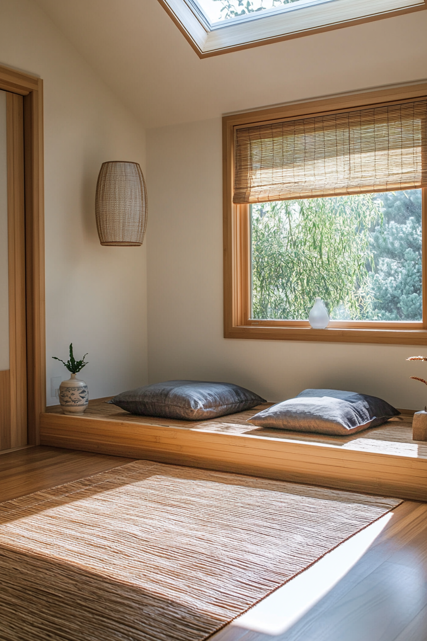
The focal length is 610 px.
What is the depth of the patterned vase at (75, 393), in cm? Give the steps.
Edges: (73, 373), (73, 414)
Actual size ≈ 25.2 cm
Size in the image = 414 - 373 = 41 px
Depth = focal length × actual size / size in the image = 610 × 25.2 / 41 = 374.9 cm
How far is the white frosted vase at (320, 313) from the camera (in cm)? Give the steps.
Edges: (319, 297), (319, 328)
Actual size ≈ 20.4 cm
Size in the image = 328 - 297 = 31 px
Depth = focal length × actual size / size in the image = 610 × 20.4 / 31 = 401.4 cm
